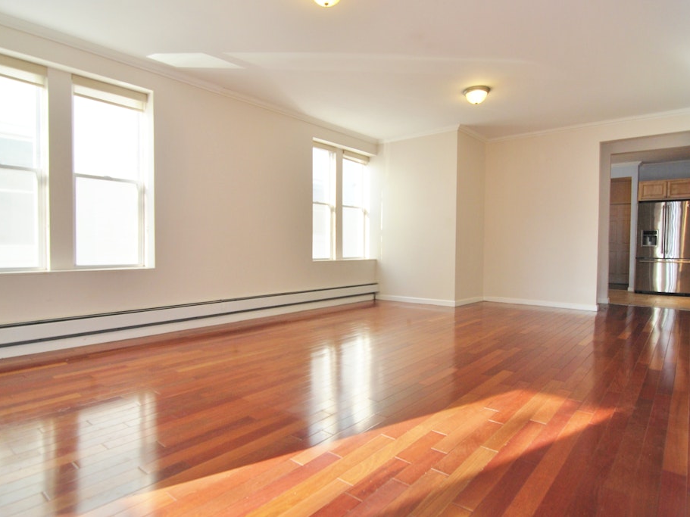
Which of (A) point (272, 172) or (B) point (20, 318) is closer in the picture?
(B) point (20, 318)

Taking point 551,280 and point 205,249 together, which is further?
point 551,280

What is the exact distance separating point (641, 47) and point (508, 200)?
11.3 ft

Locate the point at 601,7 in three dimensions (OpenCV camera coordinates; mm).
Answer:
(1990, -1957, 3194)

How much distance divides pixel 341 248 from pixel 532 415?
4.82 metres

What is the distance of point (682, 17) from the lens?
3353 mm

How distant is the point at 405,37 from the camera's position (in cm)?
368

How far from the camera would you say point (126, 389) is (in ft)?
8.75

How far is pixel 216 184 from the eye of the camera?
487 cm

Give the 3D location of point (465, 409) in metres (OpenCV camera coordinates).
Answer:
(0.69, 0.87, 2.36)

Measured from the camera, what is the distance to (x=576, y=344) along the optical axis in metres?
4.04

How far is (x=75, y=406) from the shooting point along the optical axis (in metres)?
2.37

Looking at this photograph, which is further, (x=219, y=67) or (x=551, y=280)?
(x=551, y=280)

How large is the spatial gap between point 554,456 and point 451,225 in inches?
198

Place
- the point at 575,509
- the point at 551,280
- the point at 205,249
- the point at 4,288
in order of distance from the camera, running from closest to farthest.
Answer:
the point at 575,509 < the point at 4,288 < the point at 205,249 < the point at 551,280

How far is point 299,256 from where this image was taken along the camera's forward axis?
5998mm

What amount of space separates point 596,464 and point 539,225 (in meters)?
5.68

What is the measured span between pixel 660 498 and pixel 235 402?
2060mm

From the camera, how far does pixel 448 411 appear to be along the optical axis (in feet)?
7.66

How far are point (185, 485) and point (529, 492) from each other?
1320mm

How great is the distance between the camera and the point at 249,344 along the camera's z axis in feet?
12.9

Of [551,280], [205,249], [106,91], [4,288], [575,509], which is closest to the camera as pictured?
[575,509]

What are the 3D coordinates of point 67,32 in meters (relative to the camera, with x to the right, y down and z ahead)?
(-2.49, -2.03, 3.61)
